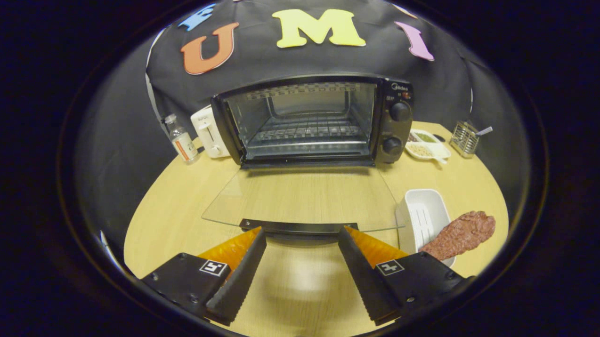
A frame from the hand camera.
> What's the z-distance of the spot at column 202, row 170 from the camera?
38.2 centimeters
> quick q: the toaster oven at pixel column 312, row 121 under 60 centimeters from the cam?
yes
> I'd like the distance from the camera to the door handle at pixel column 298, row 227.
15.7 centimeters
